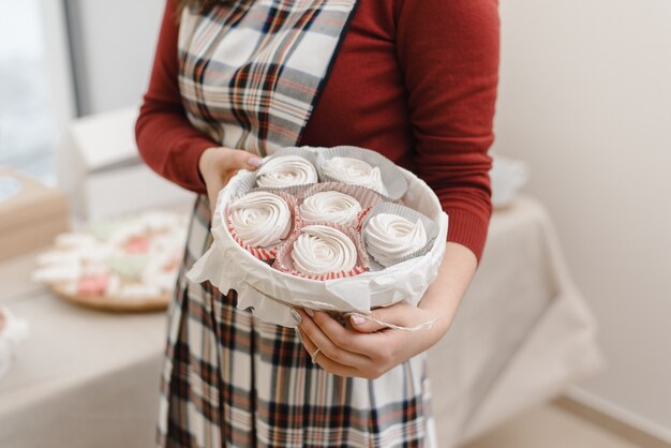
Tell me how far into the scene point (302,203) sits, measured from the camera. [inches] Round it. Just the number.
50
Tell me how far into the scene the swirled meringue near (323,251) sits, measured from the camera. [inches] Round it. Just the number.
48
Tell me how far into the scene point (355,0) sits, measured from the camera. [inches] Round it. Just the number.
53
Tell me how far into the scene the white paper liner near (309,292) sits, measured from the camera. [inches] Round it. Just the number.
46
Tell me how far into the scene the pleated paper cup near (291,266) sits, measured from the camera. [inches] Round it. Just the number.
48
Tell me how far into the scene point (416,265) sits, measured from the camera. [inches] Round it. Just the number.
47
